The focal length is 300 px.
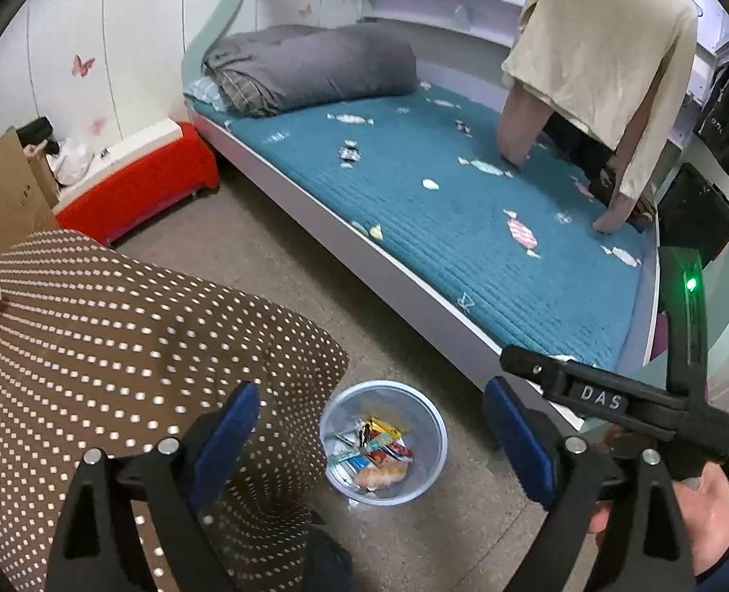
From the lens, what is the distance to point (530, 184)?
0.797 meters

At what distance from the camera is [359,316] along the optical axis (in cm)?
98.3

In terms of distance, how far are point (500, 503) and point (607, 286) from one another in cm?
65.5

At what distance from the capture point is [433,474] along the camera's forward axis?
0.477m

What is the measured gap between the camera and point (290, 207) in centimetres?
81.7

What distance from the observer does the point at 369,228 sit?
2.020 feet

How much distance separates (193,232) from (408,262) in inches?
41.27

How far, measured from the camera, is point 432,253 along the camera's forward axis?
0.570 meters

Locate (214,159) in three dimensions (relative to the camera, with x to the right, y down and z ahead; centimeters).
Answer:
(-71.1, -64.7, 120.3)

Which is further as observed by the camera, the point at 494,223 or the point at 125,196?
the point at 125,196

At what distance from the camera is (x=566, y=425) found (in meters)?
0.412

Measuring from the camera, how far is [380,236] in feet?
1.982

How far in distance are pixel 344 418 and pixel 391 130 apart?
0.908 m

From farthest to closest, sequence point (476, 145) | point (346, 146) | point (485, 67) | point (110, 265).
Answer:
point (485, 67)
point (476, 145)
point (346, 146)
point (110, 265)

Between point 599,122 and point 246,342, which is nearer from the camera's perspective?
point 246,342

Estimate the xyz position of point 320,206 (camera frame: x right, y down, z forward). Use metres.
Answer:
(-0.103, -0.210, 0.687)

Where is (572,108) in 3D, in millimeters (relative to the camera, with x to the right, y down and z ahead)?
(492, -451, 488)

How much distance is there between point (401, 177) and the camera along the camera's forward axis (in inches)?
28.83

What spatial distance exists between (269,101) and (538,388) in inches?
45.40

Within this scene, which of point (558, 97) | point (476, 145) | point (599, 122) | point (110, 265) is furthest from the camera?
point (476, 145)

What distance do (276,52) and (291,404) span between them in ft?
4.008

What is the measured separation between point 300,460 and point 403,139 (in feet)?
3.083
